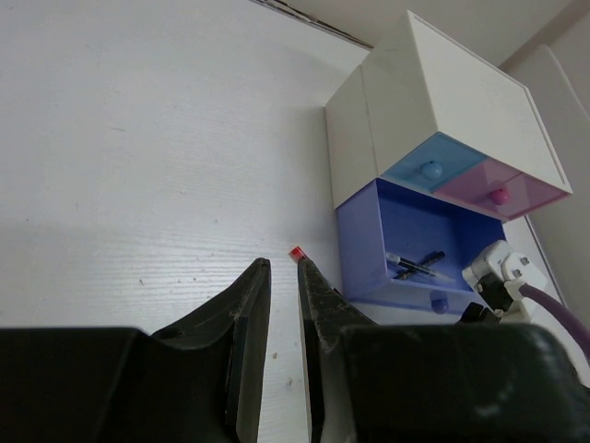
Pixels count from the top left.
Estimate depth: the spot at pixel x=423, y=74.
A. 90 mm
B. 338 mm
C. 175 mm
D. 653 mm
B.
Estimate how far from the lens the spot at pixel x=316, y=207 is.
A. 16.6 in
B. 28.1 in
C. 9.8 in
A.
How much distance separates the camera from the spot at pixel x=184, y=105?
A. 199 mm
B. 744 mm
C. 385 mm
C.
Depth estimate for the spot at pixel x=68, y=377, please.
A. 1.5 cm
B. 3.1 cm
B.
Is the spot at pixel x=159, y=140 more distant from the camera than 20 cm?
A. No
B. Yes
B.
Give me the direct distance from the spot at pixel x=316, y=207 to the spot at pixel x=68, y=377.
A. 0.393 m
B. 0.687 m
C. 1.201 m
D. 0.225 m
A.
